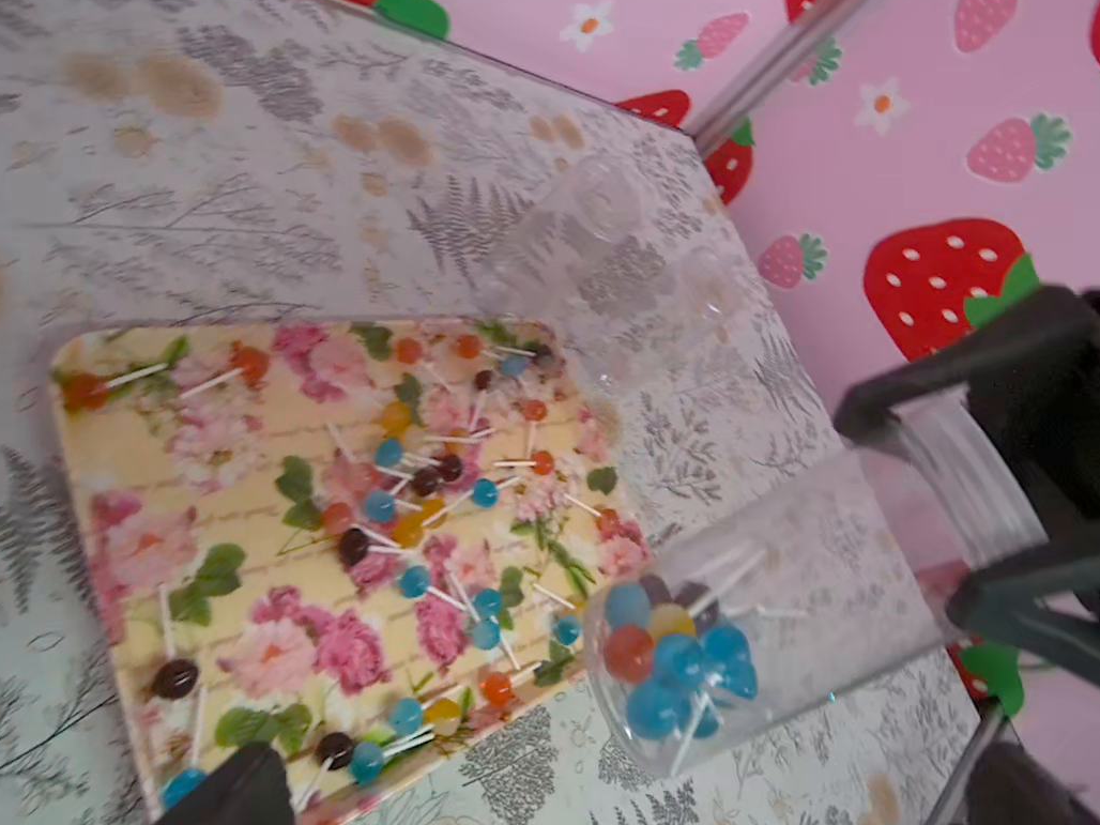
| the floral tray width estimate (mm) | 281 |
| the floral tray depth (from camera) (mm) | 329 |
